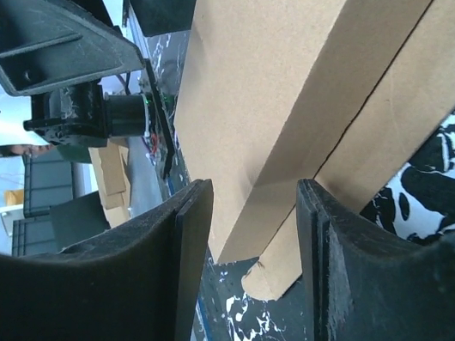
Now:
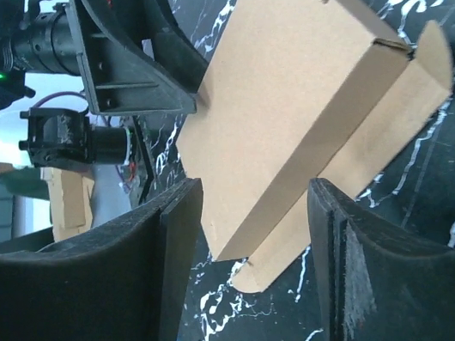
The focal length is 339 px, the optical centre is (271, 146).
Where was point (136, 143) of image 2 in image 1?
[154, 113]
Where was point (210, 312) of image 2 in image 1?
[237, 319]
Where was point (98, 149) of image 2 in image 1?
[113, 121]
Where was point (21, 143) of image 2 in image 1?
[25, 123]
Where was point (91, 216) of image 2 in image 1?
[128, 183]
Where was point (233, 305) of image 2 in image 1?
[261, 321]
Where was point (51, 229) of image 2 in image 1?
[100, 193]
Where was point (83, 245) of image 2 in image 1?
on the gripper
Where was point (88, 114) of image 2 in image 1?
[103, 82]
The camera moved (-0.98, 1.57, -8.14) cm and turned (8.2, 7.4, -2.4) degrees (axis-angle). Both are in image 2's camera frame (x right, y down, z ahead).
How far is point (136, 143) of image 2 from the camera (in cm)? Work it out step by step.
In image 1: (154, 113)
Lens distortion: small
Without the rotation = (154, 113) rotated by (-8.2, -7.4, 2.4) degrees = (104, 155)
Disparity in x = 104 - 136 = -32 px
Pixels from centre = 104 - 271 = -167 px
Depth = (focal length * move right - pixels from centre * move ahead) / disparity = (339 * (-0.98) - (-167) * (-8.14)) / (-32) = (-332.22 - 1359.38) / (-32) = -1691.6 / (-32) = 52.9 cm
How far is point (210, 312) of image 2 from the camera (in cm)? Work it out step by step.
In image 1: (237, 319)
Lens distortion: small
Without the rotation = (237, 319) rotated by (-8.2, -7.4, 2.4) degrees = (177, 388)
Disparity in y = 388 - 312 = 76 px
Pixels from centre = 388 - 146 = 242 px
Depth = (focal length * move down - pixels from centre * move ahead) / disparity = (339 * 1.57 - 242 * (-8.14)) / 76 = (532.23 - (-1969.88)) / 76 = 2502.11 / 76 = 32.9 cm
